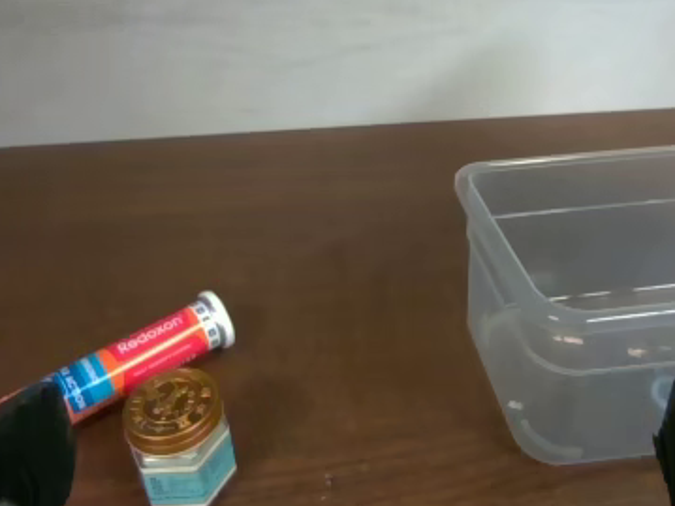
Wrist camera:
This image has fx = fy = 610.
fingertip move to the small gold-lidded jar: Left by 82 millimeters / down by 127 millimeters / forward by 115 millimeters.
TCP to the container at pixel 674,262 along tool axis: 252 millimeters.
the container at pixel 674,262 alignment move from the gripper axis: Right by 188 millimeters / down by 131 millimeters.
